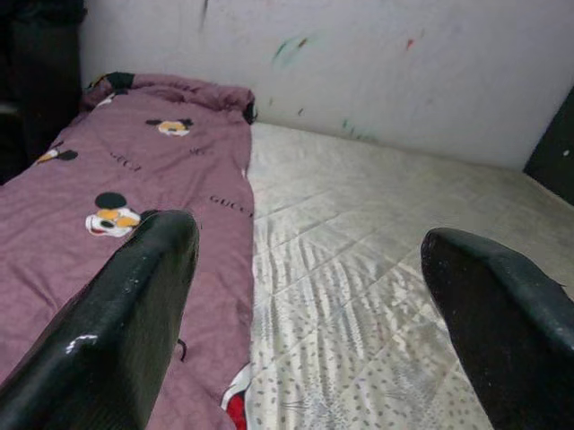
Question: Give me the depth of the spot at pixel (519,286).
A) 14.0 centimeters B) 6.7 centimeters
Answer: B

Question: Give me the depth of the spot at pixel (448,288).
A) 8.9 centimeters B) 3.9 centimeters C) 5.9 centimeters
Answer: A

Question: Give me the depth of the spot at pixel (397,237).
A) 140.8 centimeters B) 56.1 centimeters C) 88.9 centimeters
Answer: C

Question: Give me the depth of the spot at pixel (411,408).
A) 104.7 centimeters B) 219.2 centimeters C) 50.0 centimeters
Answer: C

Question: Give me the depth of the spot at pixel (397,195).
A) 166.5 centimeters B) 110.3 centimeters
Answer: B

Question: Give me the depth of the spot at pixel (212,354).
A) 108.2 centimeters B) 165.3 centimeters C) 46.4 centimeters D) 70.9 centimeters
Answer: C

